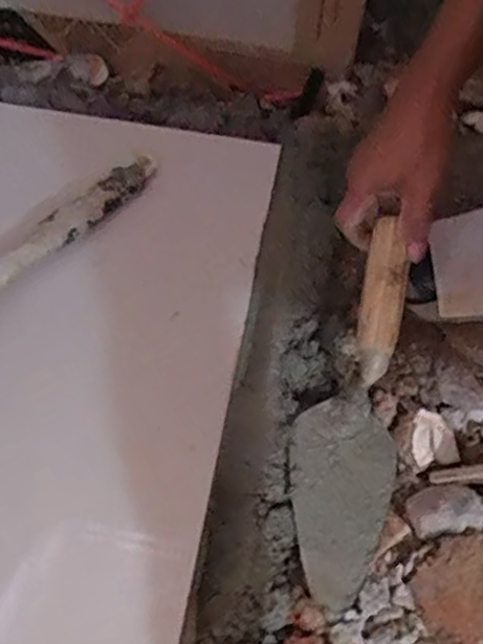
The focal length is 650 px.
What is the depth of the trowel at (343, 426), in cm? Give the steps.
Endpoints: (378, 220), (353, 604)
True size ≈ 30.0 cm
Size in pixels = √((378 - 353)² + (604 - 220)²) = 385 px
Distance = focal length × true size / size in pixels = 650 × 30.0 / 385 = 50.6 cm
